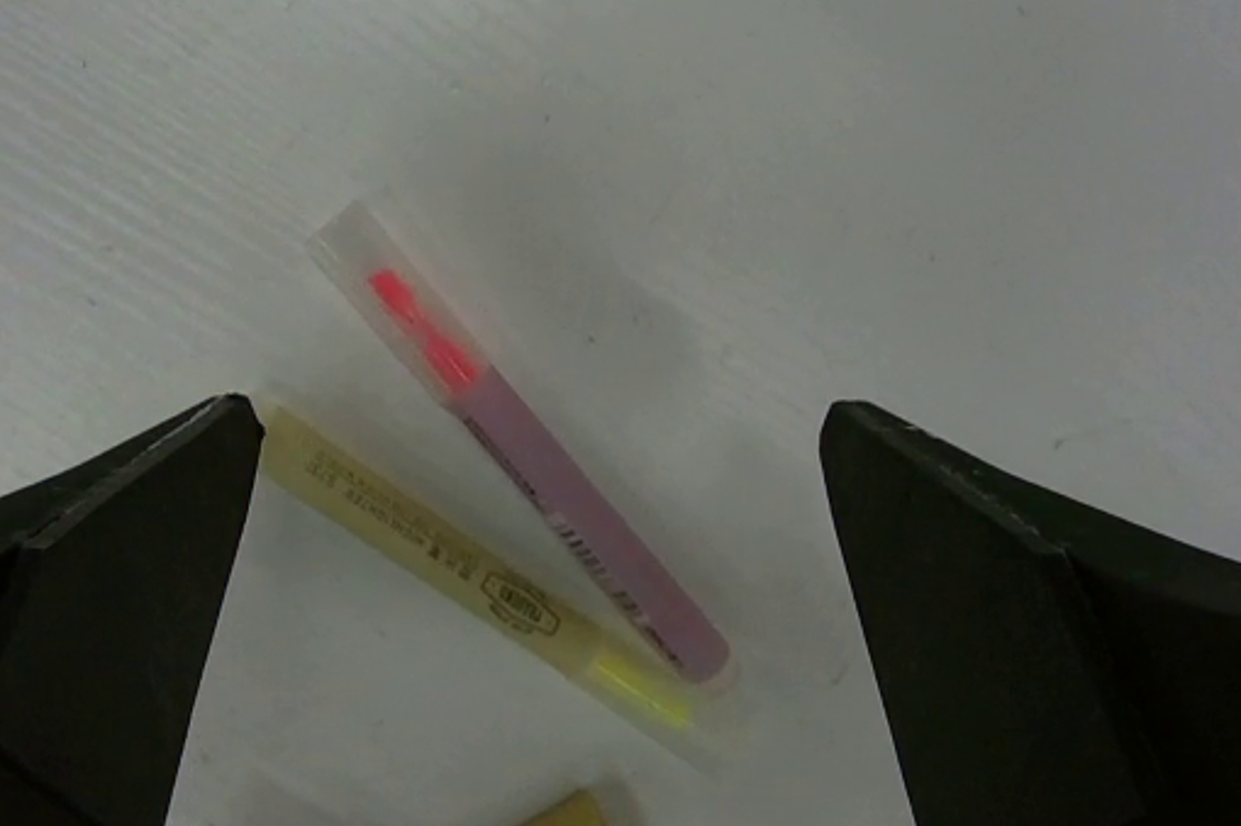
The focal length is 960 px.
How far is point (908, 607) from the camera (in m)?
0.115
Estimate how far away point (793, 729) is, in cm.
19.9
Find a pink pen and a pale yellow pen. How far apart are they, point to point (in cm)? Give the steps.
Pink pen: at (354, 247), depth ≈ 17.4 cm
Pale yellow pen: at (310, 466), depth ≈ 17.5 cm
Difference across the image ≈ 4.1 cm
Depth difference = 17.5 - 17.4 = 0.1 cm
Distance = √(difference across the image² + depth difference²) = √(4.1² + 0.1²) = 4.1 cm
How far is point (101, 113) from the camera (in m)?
0.165
